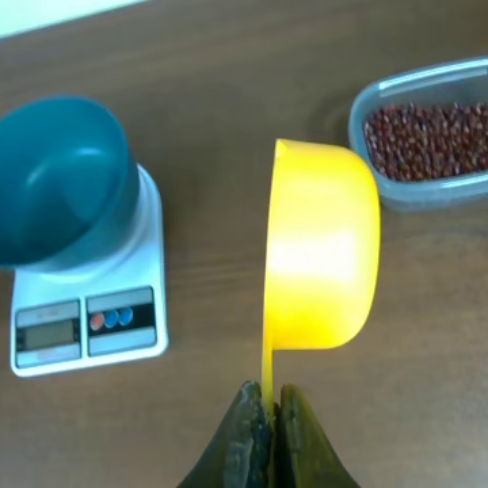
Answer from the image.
- remaining fingertip advance to the yellow scoop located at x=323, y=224 (centimeters): 2
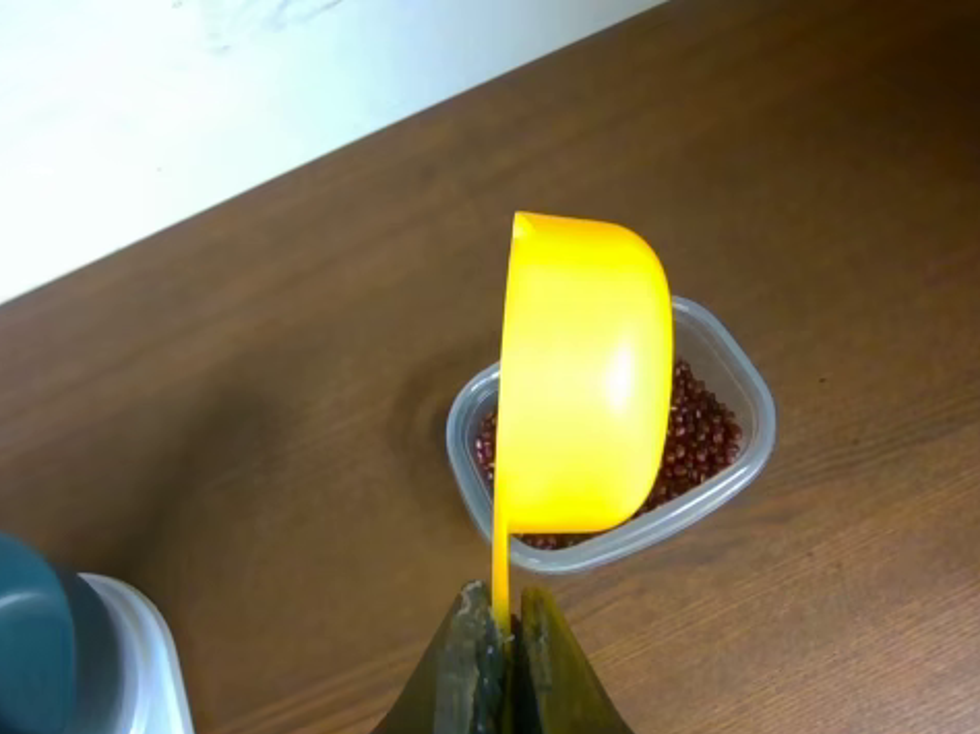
- remaining fingertip advance to the yellow scoop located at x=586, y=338 (centimeters): 2
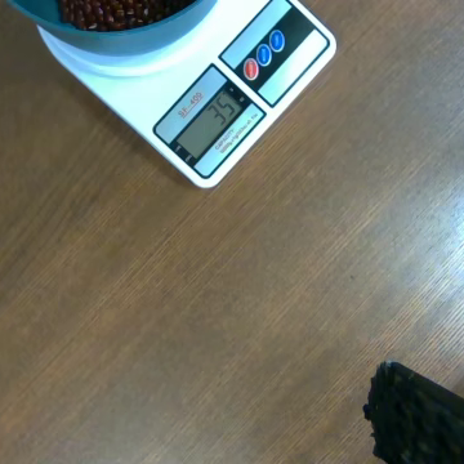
- remaining fingertip advance to the display located at x=223, y=110 (centimeters): 25
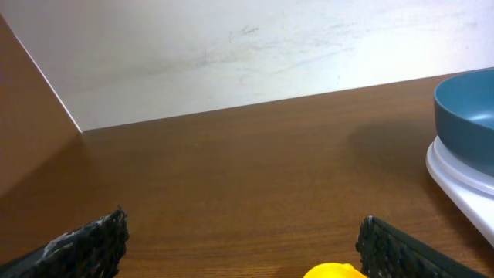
- remaining fingertip advance to the white scale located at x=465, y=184 (centimeters): 15
